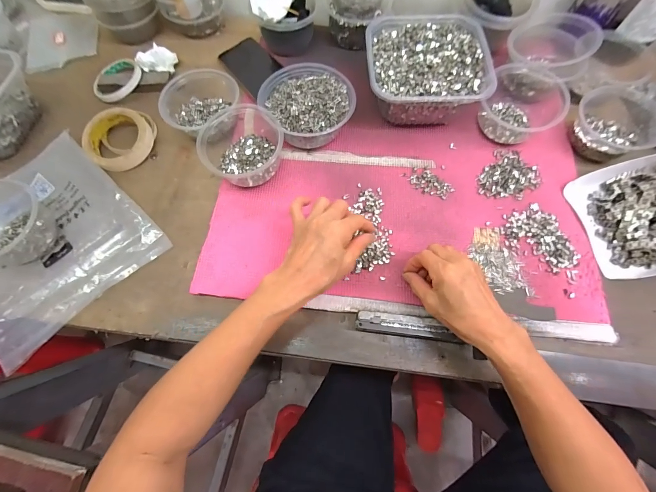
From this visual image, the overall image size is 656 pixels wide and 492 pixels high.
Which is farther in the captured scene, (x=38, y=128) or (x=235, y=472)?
(x=235, y=472)

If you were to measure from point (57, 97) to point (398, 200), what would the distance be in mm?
613

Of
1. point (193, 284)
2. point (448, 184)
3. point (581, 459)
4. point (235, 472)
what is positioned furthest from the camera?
point (235, 472)

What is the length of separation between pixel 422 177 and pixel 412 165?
27mm

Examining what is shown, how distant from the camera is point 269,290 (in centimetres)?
31.6

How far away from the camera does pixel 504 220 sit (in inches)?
16.78

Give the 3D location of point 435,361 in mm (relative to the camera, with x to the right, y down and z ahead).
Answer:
(132, 141, 375)

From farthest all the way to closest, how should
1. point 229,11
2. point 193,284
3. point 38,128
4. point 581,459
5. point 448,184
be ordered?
point 229,11, point 38,128, point 448,184, point 193,284, point 581,459

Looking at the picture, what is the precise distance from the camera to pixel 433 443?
0.93m

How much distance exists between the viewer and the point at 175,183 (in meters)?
0.46

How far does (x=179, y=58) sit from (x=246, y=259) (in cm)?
42.1

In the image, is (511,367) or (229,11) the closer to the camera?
(511,367)

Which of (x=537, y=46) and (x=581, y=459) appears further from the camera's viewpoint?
(x=537, y=46)

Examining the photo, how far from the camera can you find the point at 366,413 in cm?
55.3

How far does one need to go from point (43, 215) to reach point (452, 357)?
0.58 m

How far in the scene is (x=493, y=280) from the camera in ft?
1.30

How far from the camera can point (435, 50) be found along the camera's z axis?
456 millimetres

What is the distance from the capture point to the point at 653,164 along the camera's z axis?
1.417 feet

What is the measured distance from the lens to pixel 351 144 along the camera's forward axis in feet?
1.57

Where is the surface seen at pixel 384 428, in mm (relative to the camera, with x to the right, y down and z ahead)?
(101, 327, 549)

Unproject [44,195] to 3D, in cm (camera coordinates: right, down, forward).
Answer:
(-41.9, -7.5, 45.1)

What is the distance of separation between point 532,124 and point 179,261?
1.844ft

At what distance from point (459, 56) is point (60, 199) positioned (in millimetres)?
630
